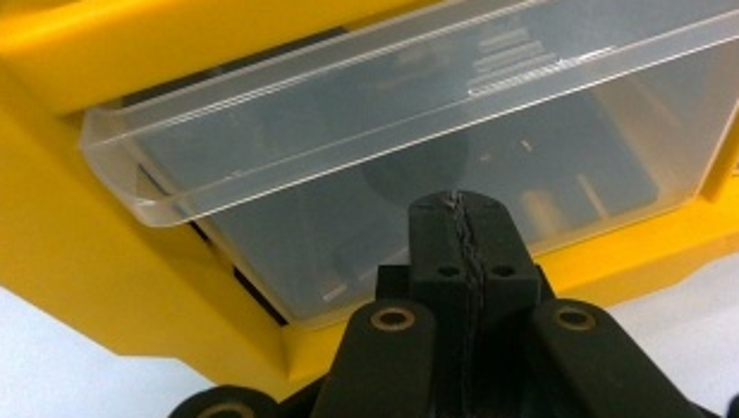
What is the depth separation between the spot at (x=161, y=199) and the spot at (x=721, y=213), the farther of the two? In millimeters, please. Roughly is fine. Format: JSON -> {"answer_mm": 50}
The spot at (x=347, y=366) and the spot at (x=446, y=37): distance? In millimeters, please. Roughly is fine. Format: JSON -> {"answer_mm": 44}
Which is farther from the spot the photo was taken from, the spot at (x=446, y=232) or the spot at (x=446, y=37)? Format: JSON -> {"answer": "spot at (x=446, y=232)"}
Tell me the distance between the camera and the spot at (x=591, y=46). In millimeters, please. Roughly is fine. Format: JSON -> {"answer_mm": 73}
i need the depth for the spot at (x=484, y=51)
In millimeters, please. Roughly is fine. Format: JSON -> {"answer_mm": 71}
